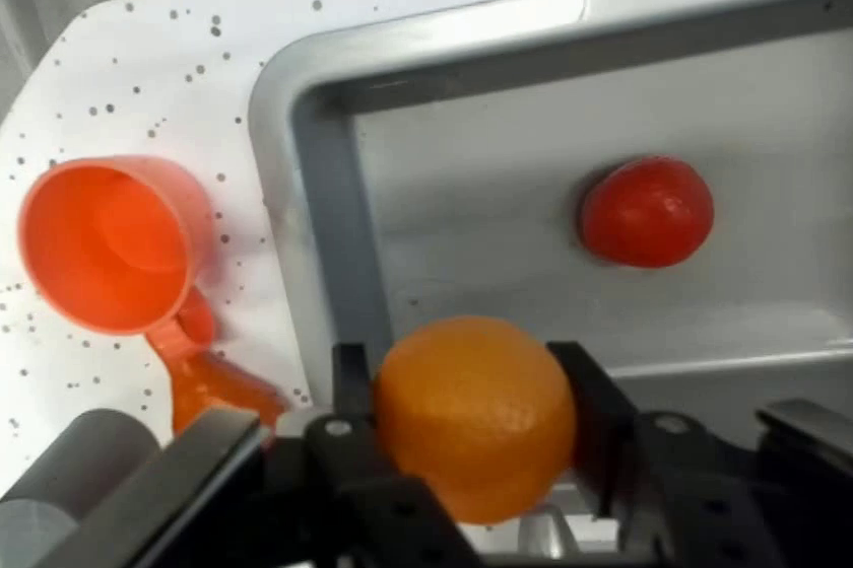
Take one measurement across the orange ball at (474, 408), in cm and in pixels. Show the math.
Physical span ~ 4.1 cm
Edge pixels: (402, 339), (553, 484)
Apparent span = sqrt((553 - 402)**2 + (484 - 339)**2) = 209 px
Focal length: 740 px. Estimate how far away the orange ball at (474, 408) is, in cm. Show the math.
Depth = focal length * physical span / apparent span = 740 * 4.1 / 209 = 14.5 cm
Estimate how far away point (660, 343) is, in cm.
29.9
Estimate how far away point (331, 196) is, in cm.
26.8
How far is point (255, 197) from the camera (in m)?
0.257
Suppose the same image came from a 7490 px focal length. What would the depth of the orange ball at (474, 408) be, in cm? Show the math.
Depth = focal length * physical span / apparent span = 7490 * 4.1 / 209 = 146.9 cm
